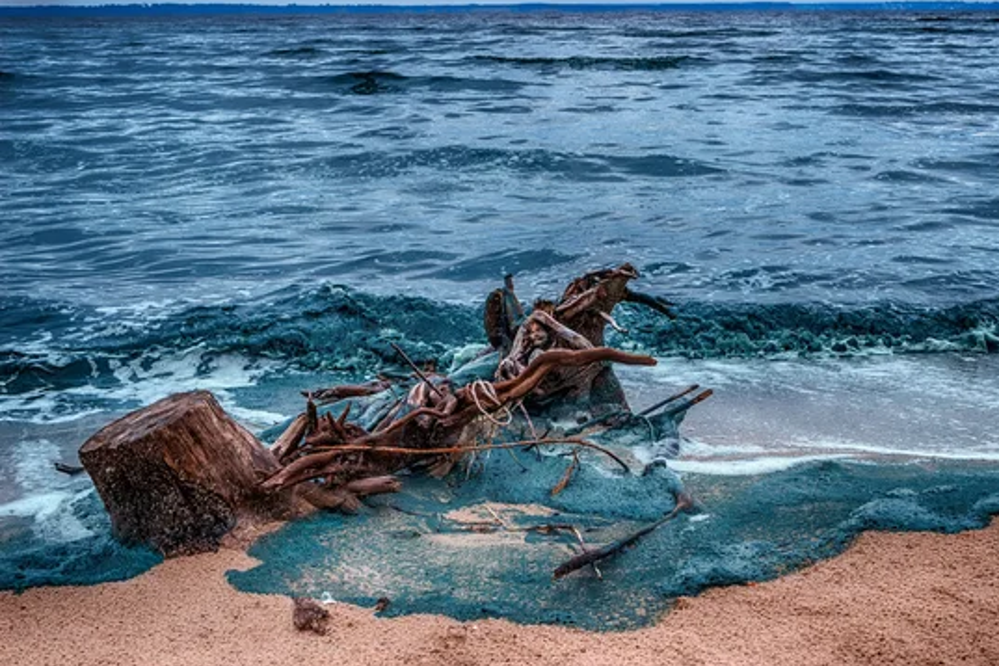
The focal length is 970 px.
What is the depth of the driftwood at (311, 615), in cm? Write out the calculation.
Edge pixels: (291, 616), (331, 615)
Physical span ~ 11.6 cm
Apparent span = sqrt((331 - 291)**2 + (616 - 615)**2) = 40 px
Depth = focal length * physical span / apparent span = 970 * 11.6 / 40 = 281.3 cm
